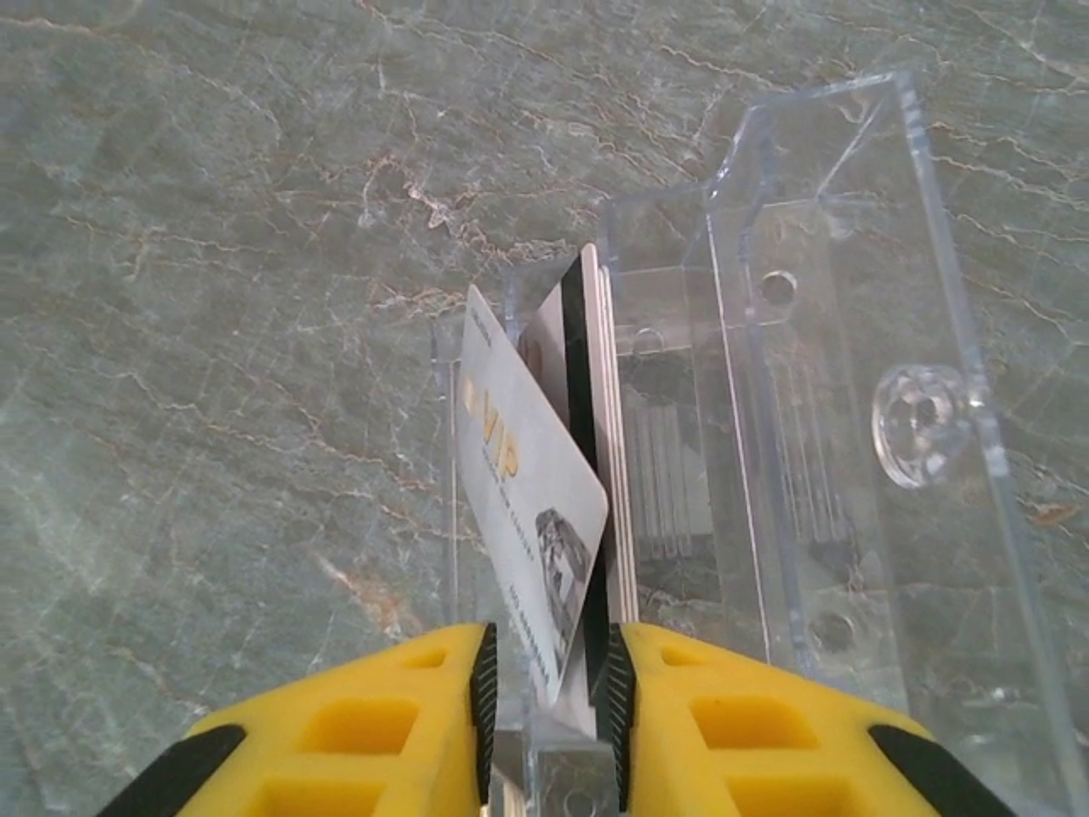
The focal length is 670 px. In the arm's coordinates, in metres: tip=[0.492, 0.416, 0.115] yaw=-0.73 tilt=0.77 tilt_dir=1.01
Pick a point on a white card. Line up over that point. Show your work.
White card: at (528, 494)
Spot straight below the gripper: (578, 644)
Error right in the image ≈ -0.010 m
Error up in the image ≈ 0.027 m
Image right, in the arm's axes = (cos(yaw), sin(yaw)) = (cos(-0.73), sin(-0.73)) = (0.745, -0.667)
Image up, in the arm's axes = (-sin(yaw), cos(yaw)) = (0.667, 0.745)
Move = error right × image right + error up × image up = -0.010 × (0.745, -0.667) + 0.027 × (0.667, 0.745) = (0.011, 0.027) m
Target = tip + move = (0.492, 0.416) + (0.011, 0.027) = (0.503, 0.443) m
Length of the move = √(0.011² + 0.027²) = 0.029 m
Already lined up (within 0.02 m)? 0.029 ≥ 0.02, so no
